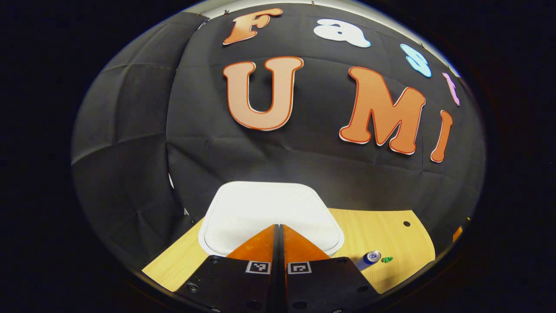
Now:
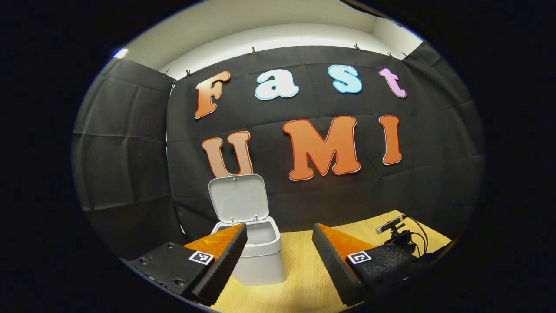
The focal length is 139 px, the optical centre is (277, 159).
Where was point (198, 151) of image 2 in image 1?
[216, 78]
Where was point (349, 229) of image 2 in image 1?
[369, 217]
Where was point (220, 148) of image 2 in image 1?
[249, 75]
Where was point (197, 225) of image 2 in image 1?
[190, 175]
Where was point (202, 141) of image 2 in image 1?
[226, 65]
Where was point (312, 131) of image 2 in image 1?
[384, 88]
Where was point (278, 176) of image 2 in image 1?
[322, 128]
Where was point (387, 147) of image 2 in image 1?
[438, 142]
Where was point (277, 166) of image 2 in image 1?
[324, 116]
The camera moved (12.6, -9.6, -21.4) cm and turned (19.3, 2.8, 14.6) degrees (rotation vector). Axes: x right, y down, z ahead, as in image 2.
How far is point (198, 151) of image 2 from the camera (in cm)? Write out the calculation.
Same point in image 1: (216, 78)
Lens distortion: too large to triangulate
Depth ≈ 78.6 cm
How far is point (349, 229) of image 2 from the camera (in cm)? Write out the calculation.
Same point in image 1: (369, 217)
Lens distortion: too large to triangulate
Depth ≈ 68.3 cm
